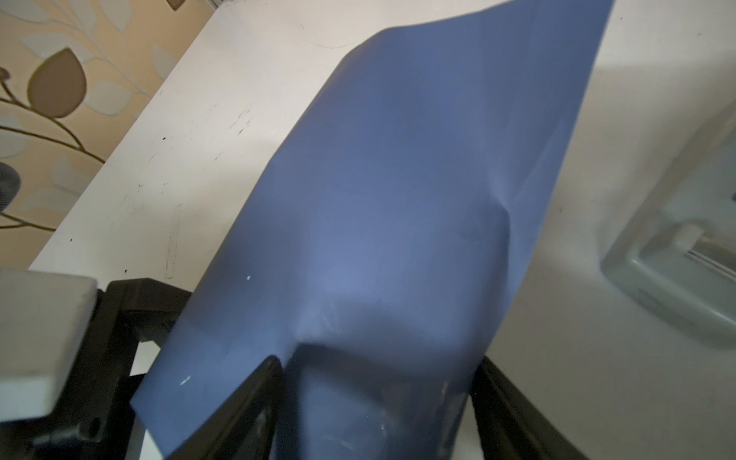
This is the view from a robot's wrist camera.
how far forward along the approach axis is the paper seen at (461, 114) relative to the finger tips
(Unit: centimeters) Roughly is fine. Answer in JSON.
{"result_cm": 4}
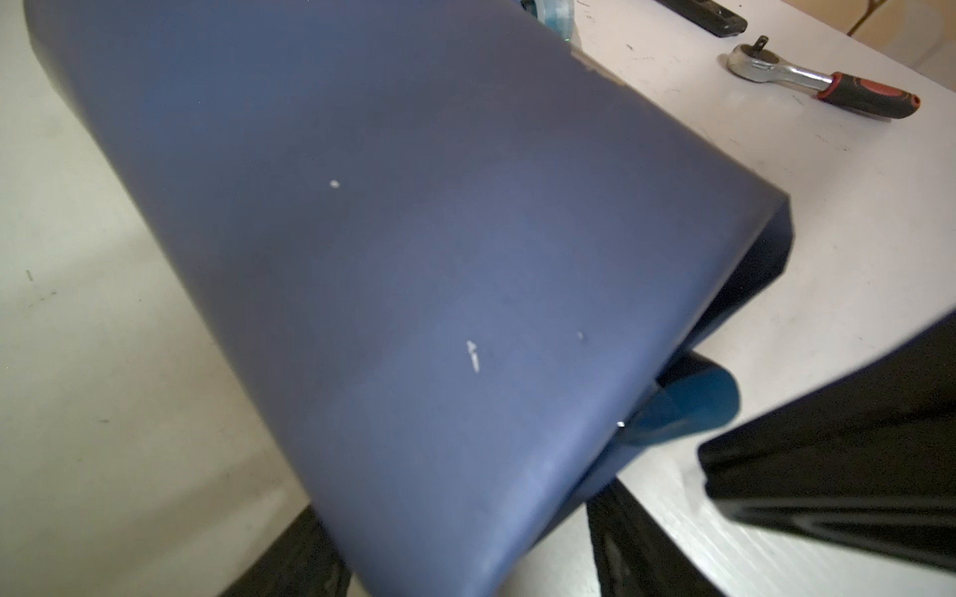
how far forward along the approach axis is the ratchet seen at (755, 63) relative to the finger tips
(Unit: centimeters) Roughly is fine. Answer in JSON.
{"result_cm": 26}
